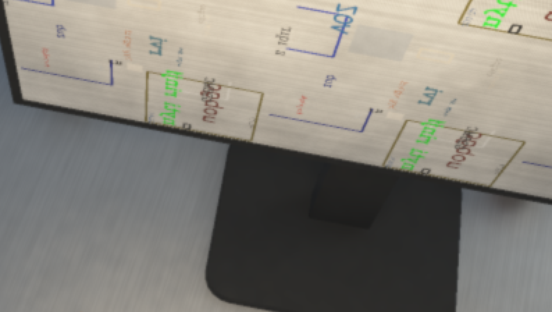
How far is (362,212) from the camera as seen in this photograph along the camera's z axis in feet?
2.681

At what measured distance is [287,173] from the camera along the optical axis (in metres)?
0.861

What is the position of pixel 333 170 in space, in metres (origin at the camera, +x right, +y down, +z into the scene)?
(0.045, 0.012, 0.758)

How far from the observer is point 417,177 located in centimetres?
72.9

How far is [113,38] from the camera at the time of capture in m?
0.617

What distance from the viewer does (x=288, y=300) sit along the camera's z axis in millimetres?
804

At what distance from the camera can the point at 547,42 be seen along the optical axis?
22.20 inches

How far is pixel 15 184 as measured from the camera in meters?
0.828

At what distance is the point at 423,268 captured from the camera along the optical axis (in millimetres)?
836

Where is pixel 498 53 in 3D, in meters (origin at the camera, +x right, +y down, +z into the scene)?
(0.134, -0.062, 0.579)

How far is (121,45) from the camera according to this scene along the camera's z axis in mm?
623
